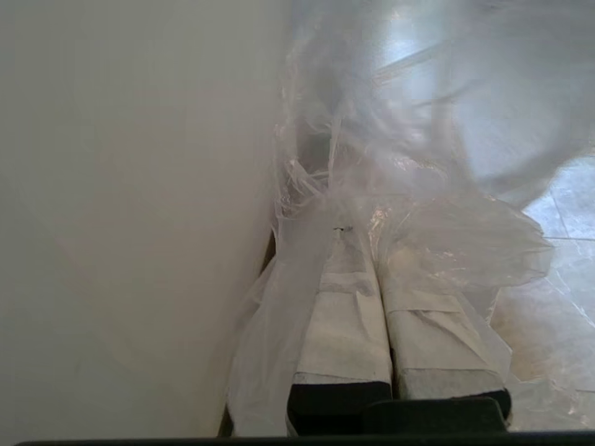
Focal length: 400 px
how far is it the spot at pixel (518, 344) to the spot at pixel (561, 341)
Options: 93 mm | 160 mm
93 mm
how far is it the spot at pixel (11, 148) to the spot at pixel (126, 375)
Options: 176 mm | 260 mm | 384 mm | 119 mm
260 mm
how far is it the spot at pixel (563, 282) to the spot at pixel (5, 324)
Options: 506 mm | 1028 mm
1028 mm
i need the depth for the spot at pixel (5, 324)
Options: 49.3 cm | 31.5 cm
31.5 cm
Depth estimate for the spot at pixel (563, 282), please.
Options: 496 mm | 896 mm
896 mm
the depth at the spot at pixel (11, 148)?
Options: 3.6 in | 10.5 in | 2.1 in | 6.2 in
10.5 in
